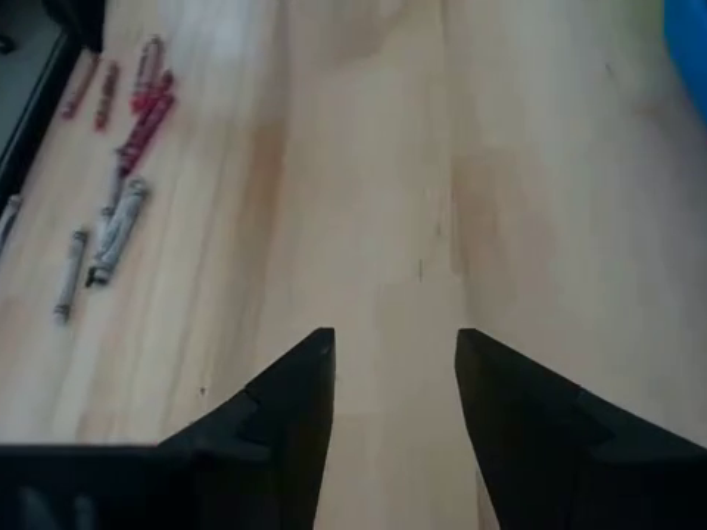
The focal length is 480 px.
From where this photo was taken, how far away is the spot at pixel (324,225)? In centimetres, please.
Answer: 28.0 centimetres.
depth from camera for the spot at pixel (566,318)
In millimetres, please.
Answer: 206 millimetres.
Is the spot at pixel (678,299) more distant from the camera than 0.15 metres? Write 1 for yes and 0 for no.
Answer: 1
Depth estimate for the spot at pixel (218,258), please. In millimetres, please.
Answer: 300 millimetres.
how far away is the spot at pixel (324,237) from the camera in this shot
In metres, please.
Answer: 0.276 metres.
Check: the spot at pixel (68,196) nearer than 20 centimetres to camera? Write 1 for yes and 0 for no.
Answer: 0
